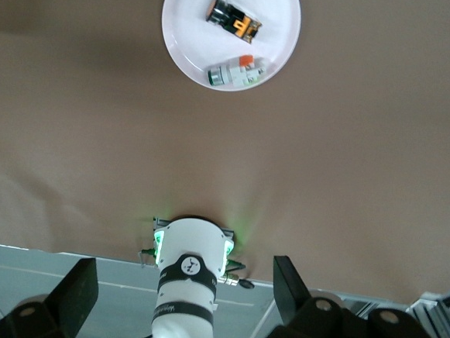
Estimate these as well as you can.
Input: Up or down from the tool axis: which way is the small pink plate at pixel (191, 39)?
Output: up
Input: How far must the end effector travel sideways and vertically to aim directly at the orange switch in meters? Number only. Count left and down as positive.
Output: -0.050, -0.202
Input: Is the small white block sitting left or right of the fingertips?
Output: right
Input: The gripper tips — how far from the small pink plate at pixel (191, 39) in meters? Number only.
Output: 0.339
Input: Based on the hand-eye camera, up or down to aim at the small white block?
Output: up
